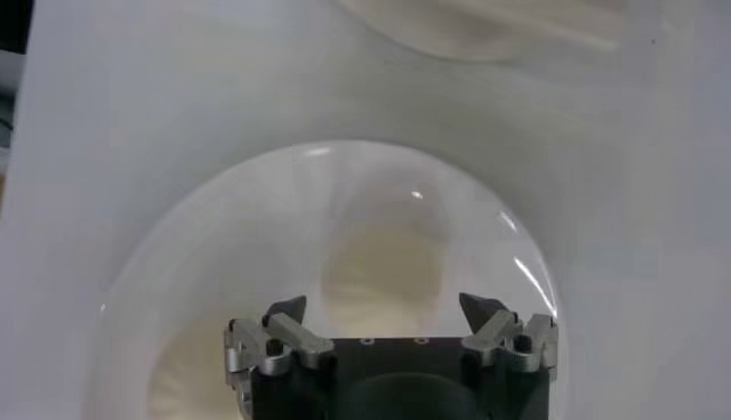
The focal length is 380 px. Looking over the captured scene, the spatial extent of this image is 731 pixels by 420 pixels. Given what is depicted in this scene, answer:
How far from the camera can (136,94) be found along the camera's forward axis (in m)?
0.23

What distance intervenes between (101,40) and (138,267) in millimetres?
143

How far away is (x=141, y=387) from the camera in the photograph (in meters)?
0.23

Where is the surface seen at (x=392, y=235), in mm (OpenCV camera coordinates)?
(16, 13, 257)

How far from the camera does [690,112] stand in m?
0.31

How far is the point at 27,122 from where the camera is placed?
0.736 feet

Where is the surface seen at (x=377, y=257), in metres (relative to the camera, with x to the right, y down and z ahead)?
(0.006, 0.028, 0.258)

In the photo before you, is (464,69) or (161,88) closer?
(161,88)

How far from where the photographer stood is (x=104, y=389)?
222mm

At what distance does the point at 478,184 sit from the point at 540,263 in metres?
0.07

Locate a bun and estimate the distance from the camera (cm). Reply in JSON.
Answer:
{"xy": [380, 267], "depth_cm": 25.9}

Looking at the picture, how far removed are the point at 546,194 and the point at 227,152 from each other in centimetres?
23.5

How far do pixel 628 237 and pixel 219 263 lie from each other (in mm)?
314

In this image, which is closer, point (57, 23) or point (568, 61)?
point (57, 23)

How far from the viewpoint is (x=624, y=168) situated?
0.992 feet

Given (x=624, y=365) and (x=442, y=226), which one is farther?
(x=624, y=365)

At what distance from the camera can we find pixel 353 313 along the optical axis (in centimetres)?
25.9

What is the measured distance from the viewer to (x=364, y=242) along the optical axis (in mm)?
255
